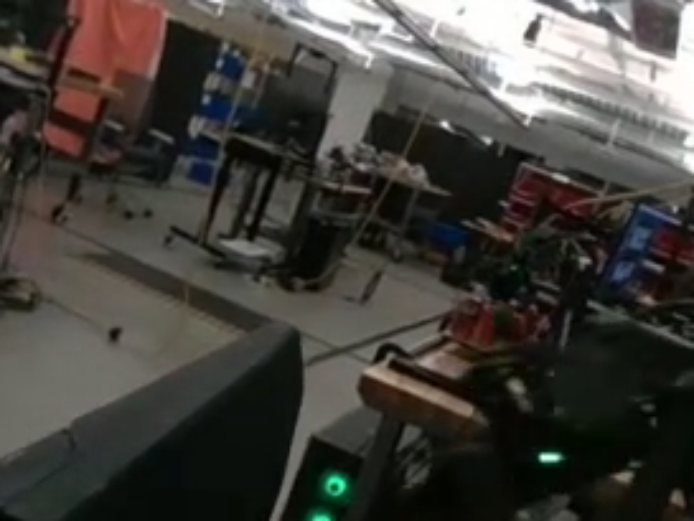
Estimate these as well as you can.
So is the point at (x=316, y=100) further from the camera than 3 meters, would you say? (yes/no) Yes
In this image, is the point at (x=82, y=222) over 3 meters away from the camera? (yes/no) Yes
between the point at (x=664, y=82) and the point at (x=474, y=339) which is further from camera The point at (x=664, y=82)
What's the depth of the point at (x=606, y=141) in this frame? 5.33 meters
